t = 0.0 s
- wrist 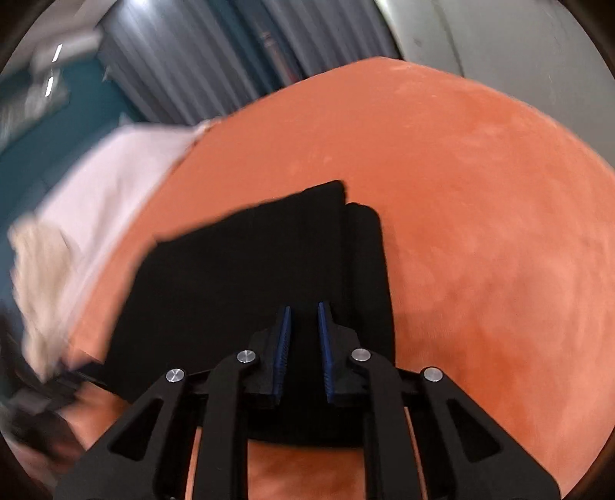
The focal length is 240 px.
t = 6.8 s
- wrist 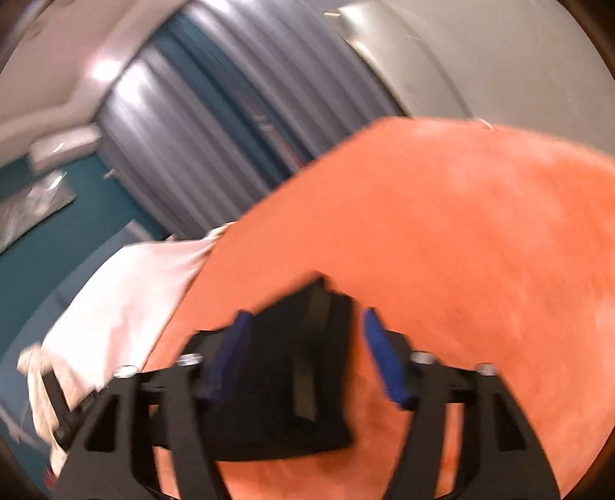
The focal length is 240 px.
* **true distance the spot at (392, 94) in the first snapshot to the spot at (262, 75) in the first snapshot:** 158.6 centimeters
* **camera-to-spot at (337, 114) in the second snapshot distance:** 148.2 centimeters
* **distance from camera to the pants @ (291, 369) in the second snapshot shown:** 15.9 centimeters
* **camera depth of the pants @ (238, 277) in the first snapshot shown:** 17.9 centimeters
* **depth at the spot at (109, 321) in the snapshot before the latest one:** 28.5 centimeters
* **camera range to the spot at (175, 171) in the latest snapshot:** 174.6 centimeters
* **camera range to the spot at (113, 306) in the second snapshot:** 64.8 centimeters
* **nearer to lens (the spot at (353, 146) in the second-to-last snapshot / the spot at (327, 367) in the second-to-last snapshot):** the spot at (327, 367) in the second-to-last snapshot
